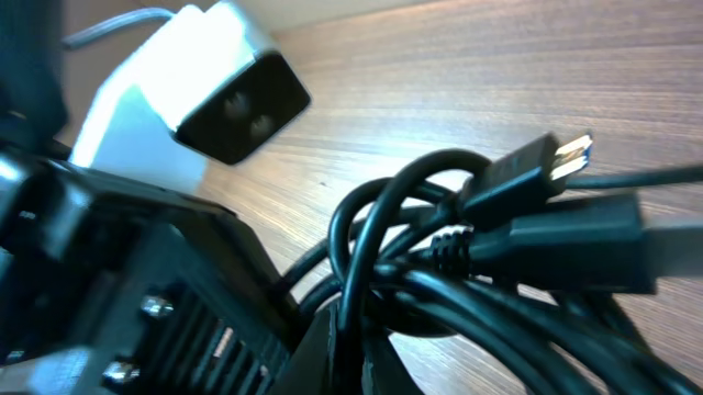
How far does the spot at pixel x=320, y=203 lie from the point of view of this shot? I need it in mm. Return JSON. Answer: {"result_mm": 473}
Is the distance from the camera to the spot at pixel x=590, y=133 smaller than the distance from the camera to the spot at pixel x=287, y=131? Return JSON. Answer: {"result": true}
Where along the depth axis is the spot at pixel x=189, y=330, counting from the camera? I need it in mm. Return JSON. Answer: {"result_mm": 102}
